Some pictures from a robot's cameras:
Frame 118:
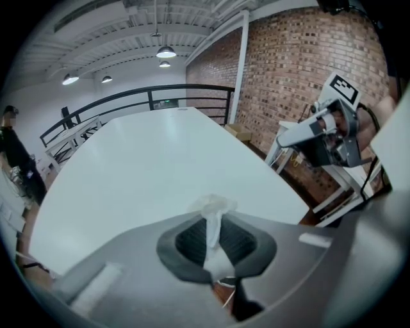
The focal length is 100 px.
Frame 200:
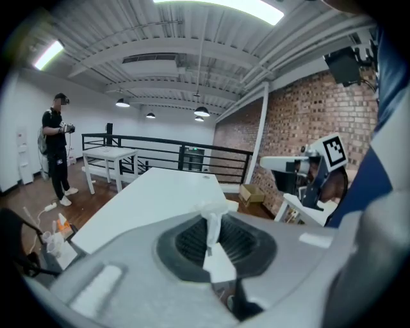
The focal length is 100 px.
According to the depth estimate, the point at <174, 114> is 524.3 centimetres from the camera.
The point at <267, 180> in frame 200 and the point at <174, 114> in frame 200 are 582.2 centimetres apart.
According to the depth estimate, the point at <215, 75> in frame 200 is 205.0 centimetres from the camera.
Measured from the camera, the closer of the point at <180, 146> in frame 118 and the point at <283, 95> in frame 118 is the point at <180, 146> in frame 118.
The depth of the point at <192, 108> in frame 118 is 59.8 centimetres.
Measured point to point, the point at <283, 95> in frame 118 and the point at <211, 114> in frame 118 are 209.3 centimetres apart.
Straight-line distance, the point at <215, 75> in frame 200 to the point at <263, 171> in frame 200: 265.3 centimetres.
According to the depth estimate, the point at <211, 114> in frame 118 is 268.1 centimetres from the camera.
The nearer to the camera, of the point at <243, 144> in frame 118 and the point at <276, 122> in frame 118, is the point at <243, 144> in frame 118.
